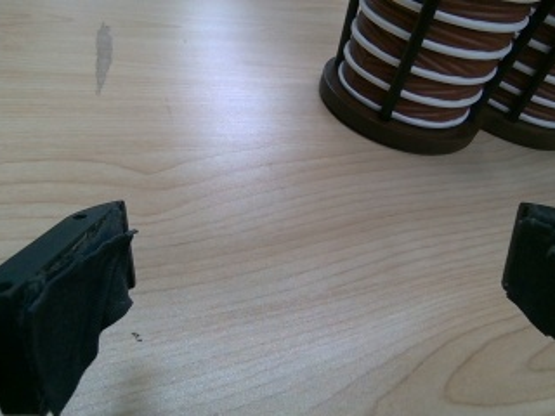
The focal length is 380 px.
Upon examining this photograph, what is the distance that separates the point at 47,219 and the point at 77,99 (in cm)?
8.3

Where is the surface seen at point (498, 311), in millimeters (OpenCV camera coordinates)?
(89, 41, 149)

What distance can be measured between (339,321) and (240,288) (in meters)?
0.04

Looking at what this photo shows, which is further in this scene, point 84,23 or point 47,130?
point 84,23

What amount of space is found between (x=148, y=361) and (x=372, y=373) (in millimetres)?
71

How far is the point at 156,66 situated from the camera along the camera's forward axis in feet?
0.76

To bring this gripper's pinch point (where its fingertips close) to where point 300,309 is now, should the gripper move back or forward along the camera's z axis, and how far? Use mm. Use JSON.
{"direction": "forward", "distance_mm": 21}

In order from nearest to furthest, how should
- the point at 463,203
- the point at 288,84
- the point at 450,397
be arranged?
1. the point at 450,397
2. the point at 463,203
3. the point at 288,84

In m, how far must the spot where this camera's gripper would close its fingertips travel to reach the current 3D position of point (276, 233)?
0.05

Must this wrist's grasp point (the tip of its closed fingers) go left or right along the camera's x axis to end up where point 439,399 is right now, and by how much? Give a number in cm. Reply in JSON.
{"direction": "right", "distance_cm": 4.1}

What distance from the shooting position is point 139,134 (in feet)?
0.60

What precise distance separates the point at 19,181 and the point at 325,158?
0.14 m

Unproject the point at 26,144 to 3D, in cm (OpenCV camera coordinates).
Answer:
(-11.1, -2.8, 16.5)

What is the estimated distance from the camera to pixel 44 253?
6.3cm

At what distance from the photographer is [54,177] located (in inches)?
6.09

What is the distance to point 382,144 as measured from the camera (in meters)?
0.22

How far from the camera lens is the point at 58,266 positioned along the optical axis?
0.06 m

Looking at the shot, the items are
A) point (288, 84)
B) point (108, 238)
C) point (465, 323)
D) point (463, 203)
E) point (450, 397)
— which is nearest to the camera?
point (108, 238)

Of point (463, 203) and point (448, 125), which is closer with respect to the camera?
point (463, 203)

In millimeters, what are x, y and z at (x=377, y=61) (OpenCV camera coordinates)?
(54, -80, 204)

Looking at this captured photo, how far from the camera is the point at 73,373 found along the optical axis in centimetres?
6.6

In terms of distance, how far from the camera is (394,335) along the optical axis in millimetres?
133

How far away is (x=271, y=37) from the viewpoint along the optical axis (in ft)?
0.98

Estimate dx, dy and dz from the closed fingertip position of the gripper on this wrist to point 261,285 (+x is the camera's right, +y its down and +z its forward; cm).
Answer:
(-1.7, 2.2, 2.5)

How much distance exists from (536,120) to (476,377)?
0.19 m
